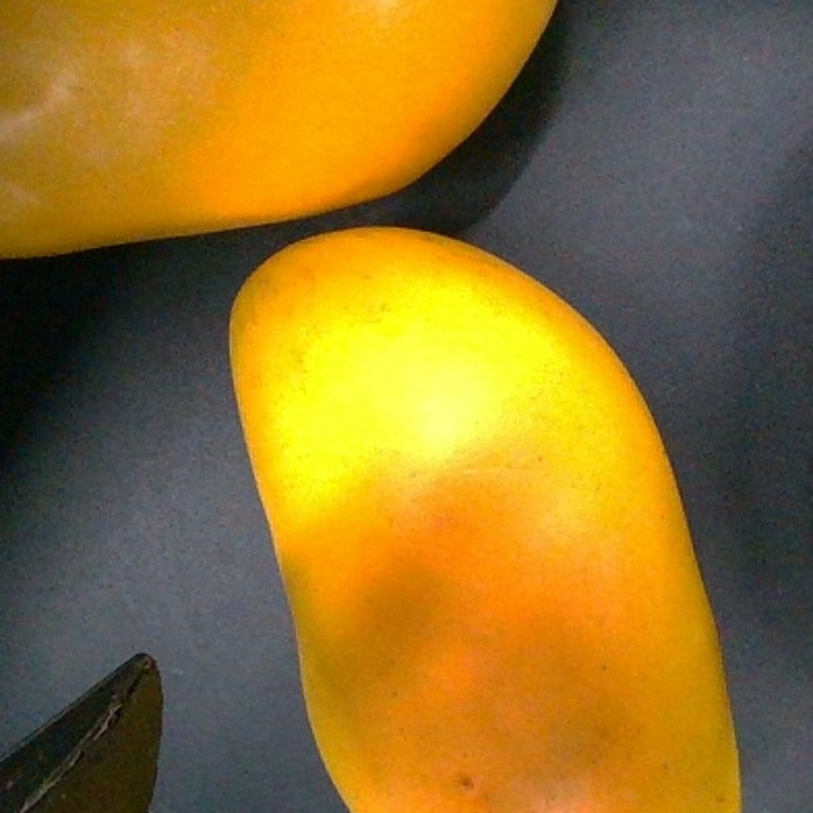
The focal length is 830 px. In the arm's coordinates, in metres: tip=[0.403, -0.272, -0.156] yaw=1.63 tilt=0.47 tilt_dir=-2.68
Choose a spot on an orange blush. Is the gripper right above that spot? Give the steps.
Orange blush: pixel (483, 590)
Where the gripper would land: (499, 680)
Offset right in the image ≈ -0.002 m
Offset up in the image ≈ 0.012 m
Image right, in the arm's axes = (cos(yaw), sin(yaw)) = (cos(1.63), sin(1.63)) = (-0.059, 0.998)
Image up, in the arm's axes = (-sin(yaw), cos(yaw)) = (-0.998, -0.059)
Move = offset right × image right + offset up × image up = -0.002 × (-0.059, 0.998) + 0.012 × (-0.998, -0.059) = (-0.012, -0.003) m
New position = tip + move = (0.403, -0.272) + (-0.012, -0.003) = (0.391, -0.275) m
Distance to move = √((-0.012)² + (-0.003)²) = 0.012 m
Lined up (within 0.02 m)? 0.012 < 0.02, so yes
